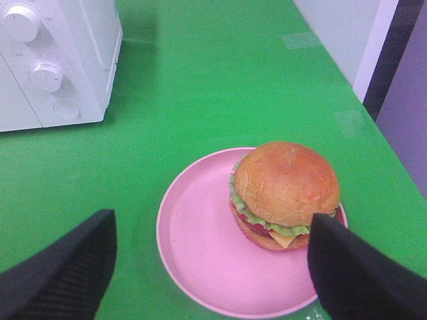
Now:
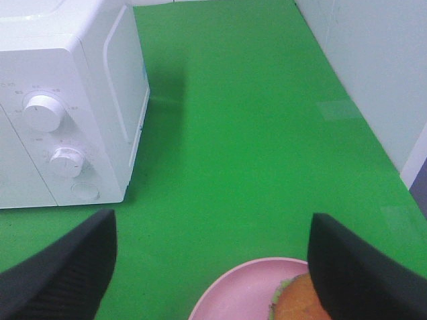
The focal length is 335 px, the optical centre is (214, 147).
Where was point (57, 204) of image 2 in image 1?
[42, 125]
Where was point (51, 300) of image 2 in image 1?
on the gripper
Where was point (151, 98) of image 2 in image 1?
[125, 40]
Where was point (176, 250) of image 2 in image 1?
[154, 157]
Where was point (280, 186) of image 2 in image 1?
[246, 103]
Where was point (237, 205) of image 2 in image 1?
[207, 120]
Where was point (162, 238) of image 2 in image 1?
[141, 149]
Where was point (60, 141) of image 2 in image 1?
[39, 55]
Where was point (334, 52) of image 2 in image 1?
out of view
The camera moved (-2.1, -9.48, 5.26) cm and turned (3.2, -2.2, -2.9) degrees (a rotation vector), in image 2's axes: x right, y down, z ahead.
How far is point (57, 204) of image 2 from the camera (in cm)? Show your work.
Match in image 1: (42, 125)
Lens distortion: small
Corrected for the turn = (42, 125) rotated by (-3.2, 2.2, 2.9) degrees = (59, 136)
Parallax in y = 136 - 204 = -68 px
Pixels from centre = 136 - 147 = -11 px
Depth = (focal length * move down - pixels from centre * move ahead) / parallax = (335 * (-9.48) - (-11) * 5.26) / (-68) = (-3175.8 - (-57.86)) / (-68) = -3117.94 / (-68) = 45.9 cm
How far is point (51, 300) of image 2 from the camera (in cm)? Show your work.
Match in image 1: it moves with the camera, so can't triangulate
Depth ~ 7.2 cm
